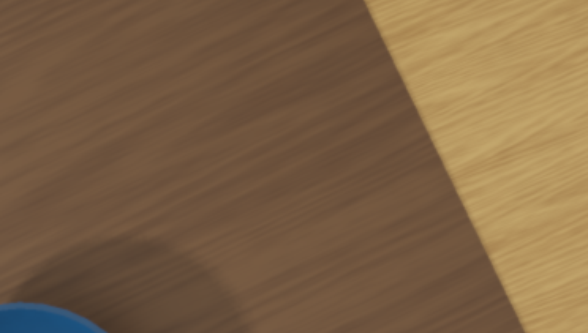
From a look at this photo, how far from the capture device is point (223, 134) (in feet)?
1.467

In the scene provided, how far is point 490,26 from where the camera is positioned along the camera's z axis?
455mm

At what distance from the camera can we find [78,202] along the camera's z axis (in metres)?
0.443

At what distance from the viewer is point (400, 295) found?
438mm

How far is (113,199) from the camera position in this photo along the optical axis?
44.3 cm

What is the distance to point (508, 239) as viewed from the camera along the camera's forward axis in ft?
1.451
